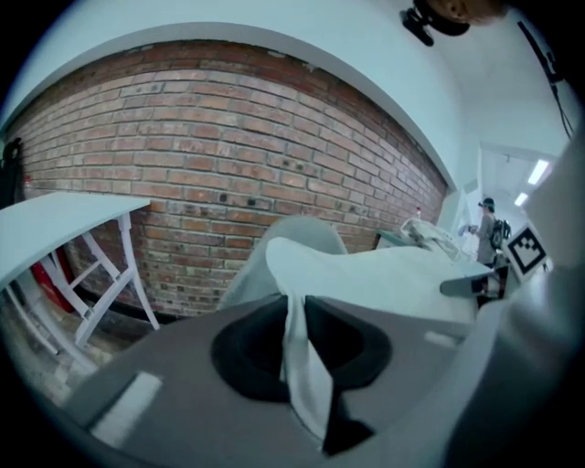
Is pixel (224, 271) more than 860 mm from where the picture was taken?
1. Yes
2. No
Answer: 2.
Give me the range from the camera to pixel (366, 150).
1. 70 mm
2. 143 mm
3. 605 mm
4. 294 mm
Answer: 3.
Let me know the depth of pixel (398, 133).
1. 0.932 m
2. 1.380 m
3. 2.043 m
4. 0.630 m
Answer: 4.
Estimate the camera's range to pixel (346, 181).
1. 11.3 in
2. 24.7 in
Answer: 2.
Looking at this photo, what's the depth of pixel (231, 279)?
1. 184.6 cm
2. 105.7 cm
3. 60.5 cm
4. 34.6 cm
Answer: 3.
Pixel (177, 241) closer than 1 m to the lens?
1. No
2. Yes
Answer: 2.
